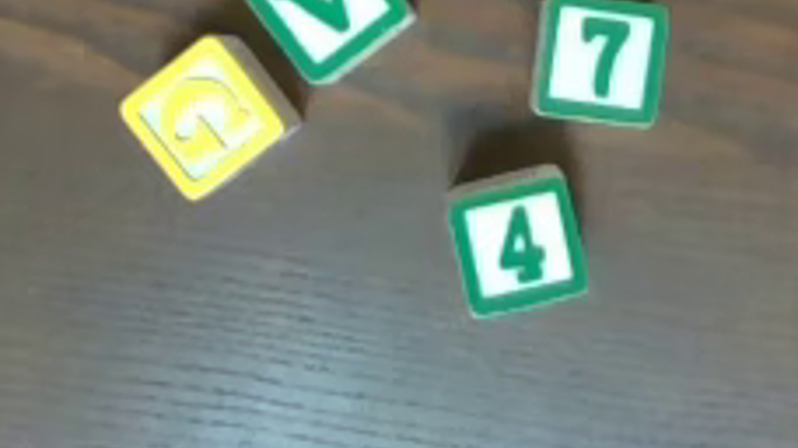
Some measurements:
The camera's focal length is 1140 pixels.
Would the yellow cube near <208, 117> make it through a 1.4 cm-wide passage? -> No
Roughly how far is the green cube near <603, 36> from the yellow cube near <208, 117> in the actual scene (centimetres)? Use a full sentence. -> The yellow cube near <208, 117> lies at a distance from the green cube near <603, 36> of about 9.8 cm.
